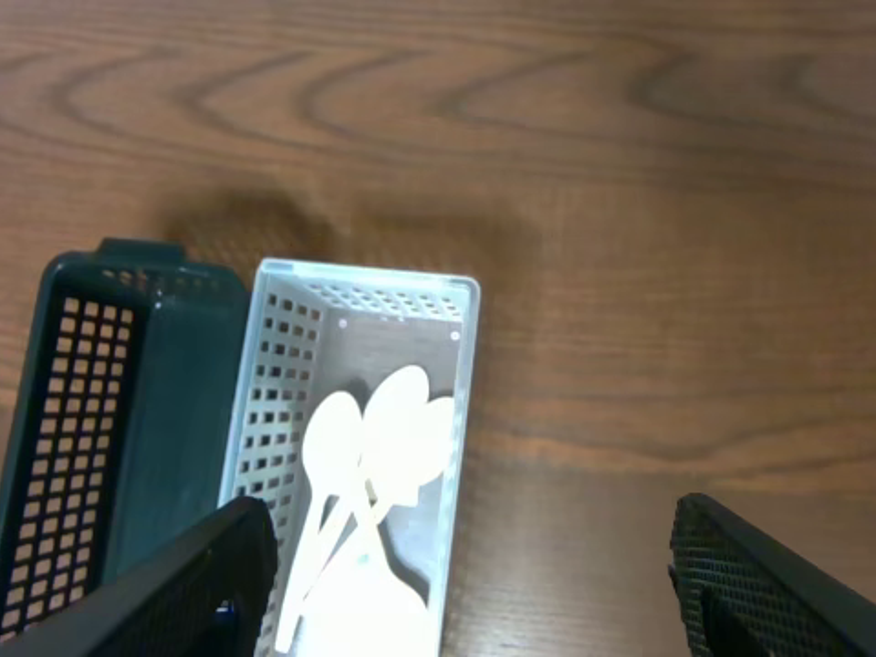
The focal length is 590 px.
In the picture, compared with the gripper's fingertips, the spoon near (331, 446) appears higher.
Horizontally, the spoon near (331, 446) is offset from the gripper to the left.
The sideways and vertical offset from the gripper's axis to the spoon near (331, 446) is 8.6 centimeters left and 15.8 centimeters down.
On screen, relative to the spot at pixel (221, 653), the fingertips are higher.
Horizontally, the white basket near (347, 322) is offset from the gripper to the left.
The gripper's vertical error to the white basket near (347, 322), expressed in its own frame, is 9.5 centimeters down.
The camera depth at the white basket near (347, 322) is 40.5 centimeters.
